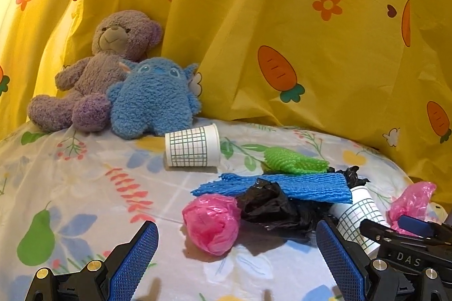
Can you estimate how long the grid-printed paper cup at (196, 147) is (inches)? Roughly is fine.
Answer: Approximately 3 in.
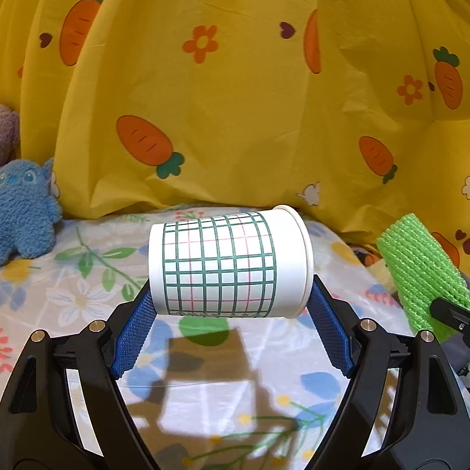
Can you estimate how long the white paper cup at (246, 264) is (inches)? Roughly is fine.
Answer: Approximately 3 in.
